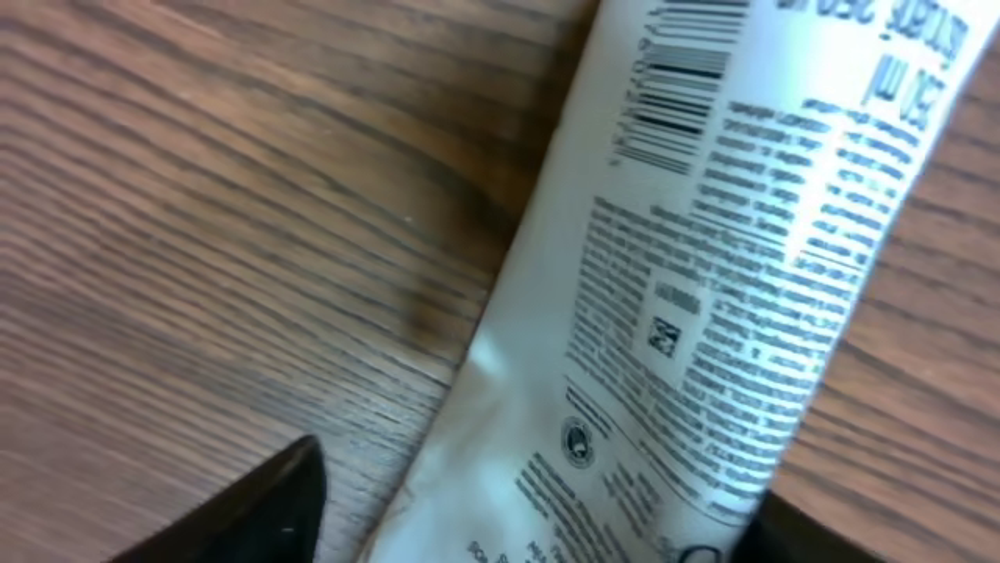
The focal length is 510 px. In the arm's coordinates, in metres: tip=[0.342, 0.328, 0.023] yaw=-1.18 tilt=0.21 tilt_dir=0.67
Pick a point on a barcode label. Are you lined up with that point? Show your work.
Barcode label: pixel (692, 28)
Spot straight below the gripper: (495, 459)
Error right in the picture ≈ 0.025 m
Error up in the picture ≈ 0.072 m
Picture right, in the arm's axes = (cos(yaw), sin(yaw)) = (cos(-1.18), sin(-1.18)) = (0.381, -0.925)
Picture up, in the arm's axes = (-sin(yaw), cos(yaw)) = (0.925, 0.381)
Move = error right * picture right + error up * picture up = 0.025 * (0.381, -0.925) + 0.072 * (0.925, 0.381) = (0.076, 0.004) m
New position = tip + move = (0.342, 0.328) + (0.076, 0.004) = (0.418, 0.332) m
Distance to move = sqrt(0.076^2 + 0.004^2) = 0.076 m
Lined up (within 0.02 m)? 0.076 >= 0.02, so no
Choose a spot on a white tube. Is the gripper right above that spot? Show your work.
White tube: pixel (755, 114)
Spot straight below the gripper: (495, 459)
Error right in the picture ≈ 0.031 m
Error up in the picture ≈ 0.061 m
Picture right, in the arm's axes = (cos(yaw), sin(yaw)) = (cos(-1.18), sin(-1.18)) = (0.381, -0.925)
Picture up, in the arm's axes = (-sin(yaw), cos(yaw)) = (0.925, 0.381)
Move = error right * picture right + error up * picture up = 0.031 * (0.381, -0.925) + 0.061 * (0.925, 0.381) = (0.068, -0.005) m
New position = tip + move = (0.342, 0.328) + (0.068, -0.005) = (0.410, 0.323) m
Distance to move = sqrt(0.068^2 + (-0.005)^2) = 0.068 m
Lined up (within 0.02 m)? 0.068 >= 0.02, so no
